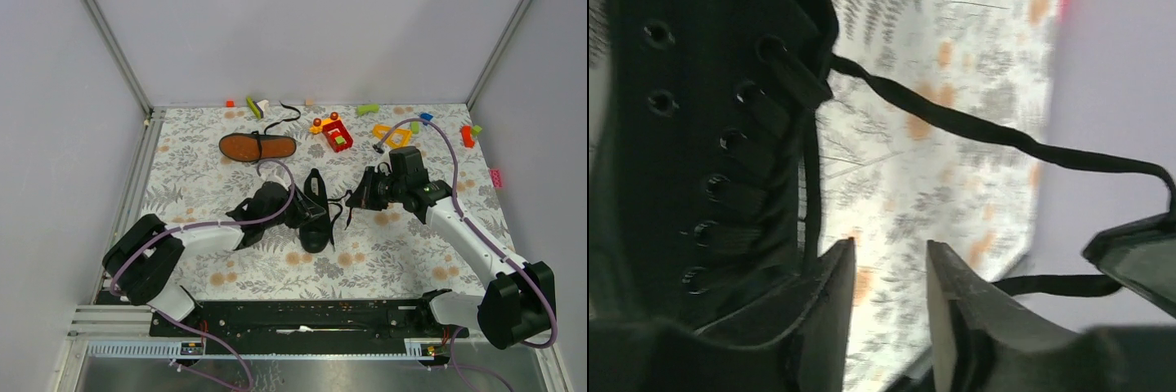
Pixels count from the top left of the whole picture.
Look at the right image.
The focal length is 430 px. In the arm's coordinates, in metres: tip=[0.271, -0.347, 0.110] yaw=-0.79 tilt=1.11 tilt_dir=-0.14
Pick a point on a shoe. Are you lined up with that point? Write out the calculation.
Shoe: at (703, 132)
Spot straight below the gripper: (791, 224)
Offset right in the image ≈ -0.031 m
Offset up in the image ≈ 0.041 m
Image right, in the arm's axes = (cos(yaw), sin(yaw)) = (cos(-0.79), sin(-0.79)) = (0.704, -0.710)
Image up, in the arm's axes = (-sin(yaw), cos(yaw)) = (0.710, 0.704)
Move = offset right · image right + offset up · image up = -0.031 · (0.704, -0.710) + 0.041 · (0.710, 0.704) = (0.007, 0.051) m
New position = tip + move = (0.271, -0.347) + (0.007, 0.051) = (0.278, -0.296) m
Distance to move = √(0.007² + 0.051²) = 0.051 m
Lined up (within 0.02 m)? 0.051 ≥ 0.02, so no
